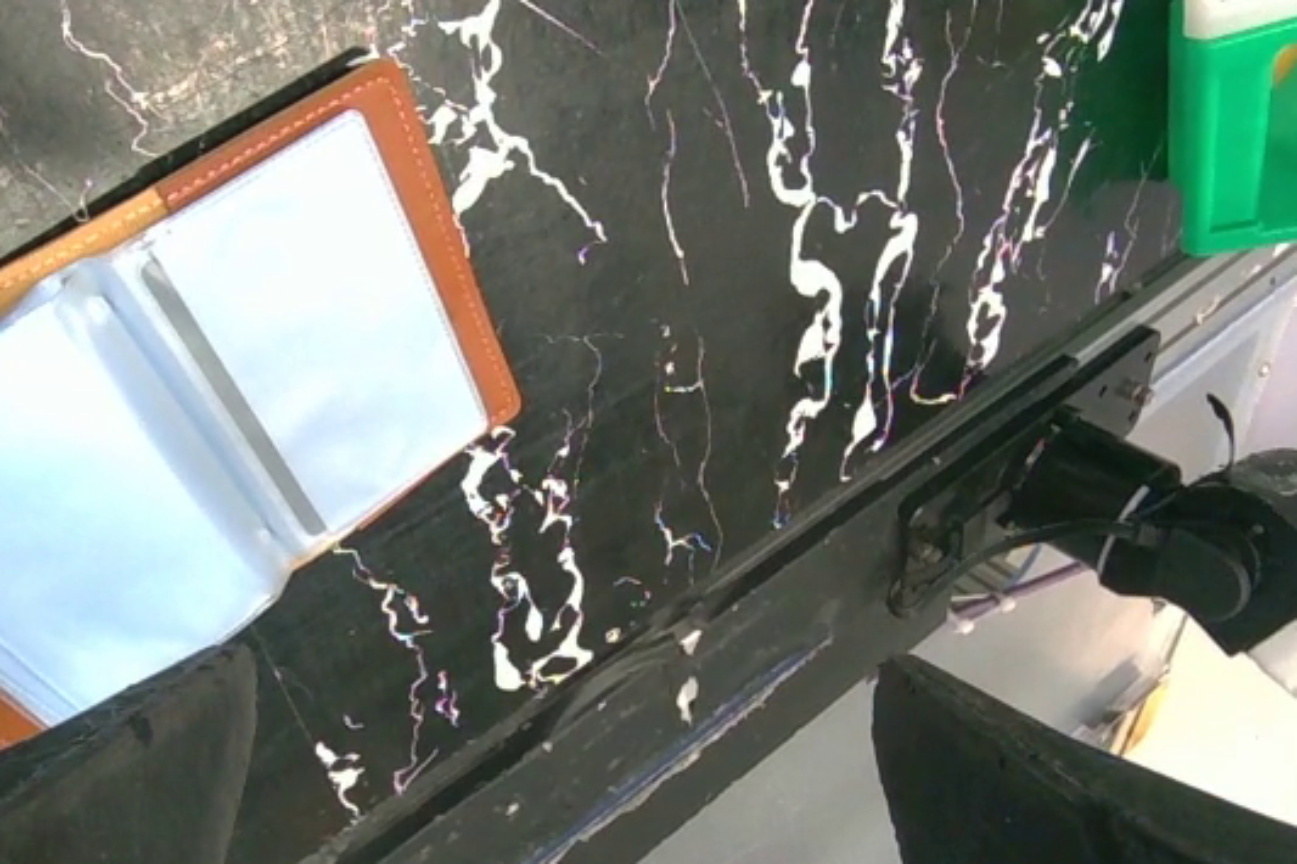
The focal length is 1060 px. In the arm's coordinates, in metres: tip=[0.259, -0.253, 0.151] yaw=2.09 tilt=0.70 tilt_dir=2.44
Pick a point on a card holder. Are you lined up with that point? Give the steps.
Card holder: pixel (66, 475)
Spot straight below the gripper: (211, 350)
Error right in the picture: about -0.035 m
Error up in the picture: about -0.018 m
Picture right, in the arm's axes = (cos(yaw), sin(yaw)) = (cos(2.09), sin(2.09)) = (-0.496, 0.868)
Picture up, in the arm's axes = (-sin(yaw), cos(yaw)) = (-0.868, -0.496)
Move = error right * picture right + error up * picture up = -0.035 * (-0.496, 0.868) + (-0.018) * (-0.868, -0.496) = (0.033, -0.021) m
New position = tip + move = (0.259, -0.253) + (0.033, -0.021) = (0.292, -0.274) m
Length of the move = sqrt(0.033^2 + (-0.021)^2) = 0.039 m
Lined up (within 0.02 m)? 0.039 >= 0.02, so no
